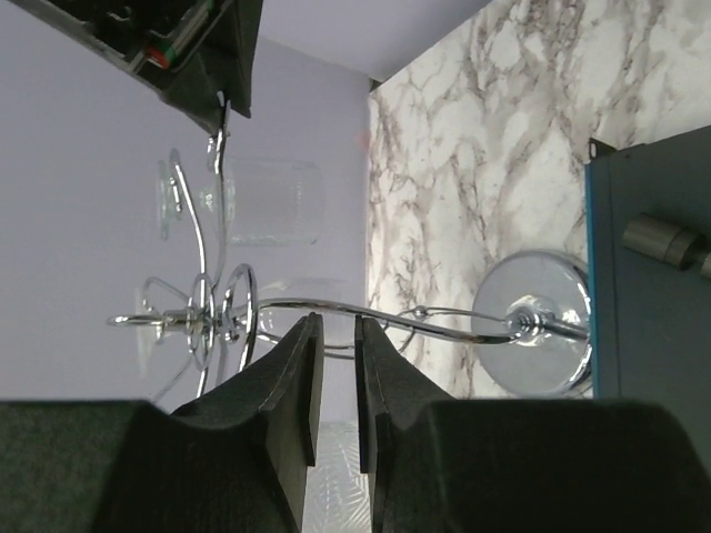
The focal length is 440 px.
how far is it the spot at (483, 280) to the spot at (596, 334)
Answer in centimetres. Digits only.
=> 14.8
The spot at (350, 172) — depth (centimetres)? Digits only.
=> 71.3
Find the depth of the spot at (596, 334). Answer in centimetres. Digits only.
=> 33.7
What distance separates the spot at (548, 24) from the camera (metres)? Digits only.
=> 0.447
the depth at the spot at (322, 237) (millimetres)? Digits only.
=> 674
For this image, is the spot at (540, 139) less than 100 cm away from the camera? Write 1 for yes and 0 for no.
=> 1
